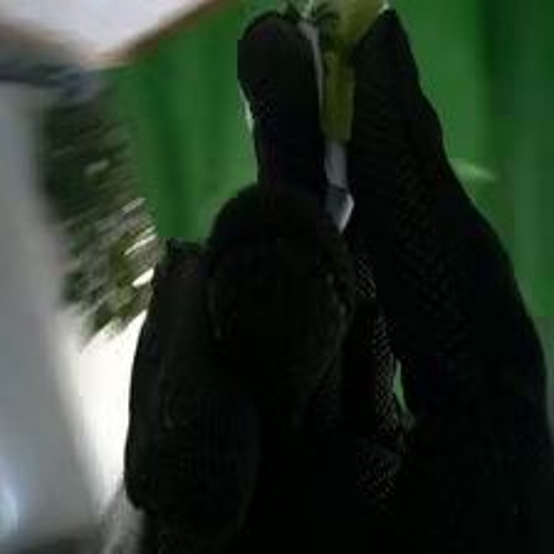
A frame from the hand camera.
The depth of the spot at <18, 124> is 2.32 m.
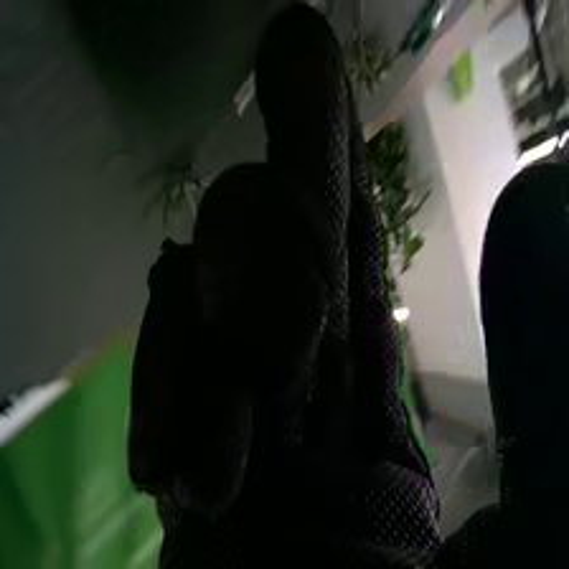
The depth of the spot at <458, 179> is 2.47 m.
